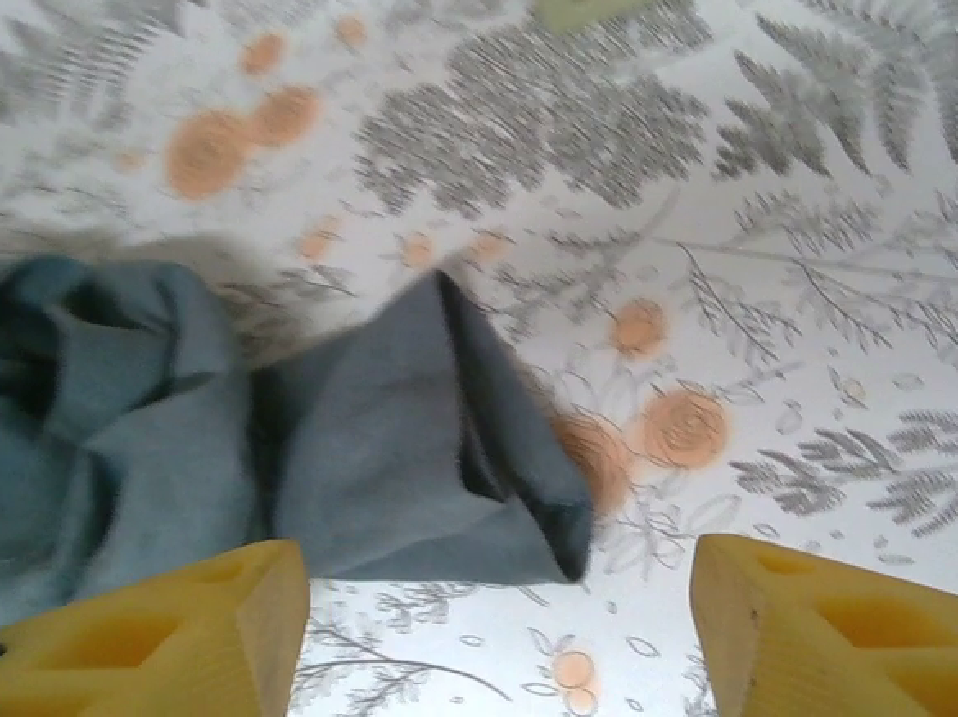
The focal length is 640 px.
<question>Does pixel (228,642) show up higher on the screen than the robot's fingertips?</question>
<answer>no</answer>
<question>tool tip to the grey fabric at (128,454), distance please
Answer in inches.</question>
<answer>6.1 in</answer>
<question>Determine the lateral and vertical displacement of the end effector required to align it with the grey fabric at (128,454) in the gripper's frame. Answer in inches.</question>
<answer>left 4.5 in, down 1.9 in</answer>
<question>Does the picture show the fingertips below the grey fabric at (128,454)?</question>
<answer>yes</answer>
